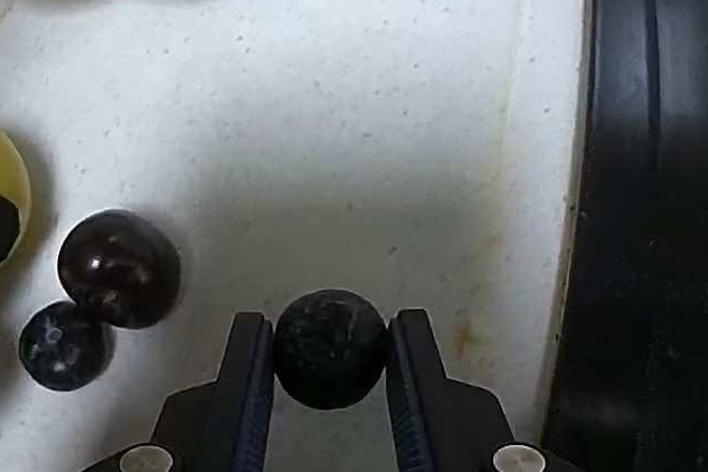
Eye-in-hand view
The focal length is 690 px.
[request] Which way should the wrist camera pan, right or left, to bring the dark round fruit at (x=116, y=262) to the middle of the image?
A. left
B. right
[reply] A. left
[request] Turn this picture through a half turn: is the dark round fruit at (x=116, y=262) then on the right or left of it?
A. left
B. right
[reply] B. right
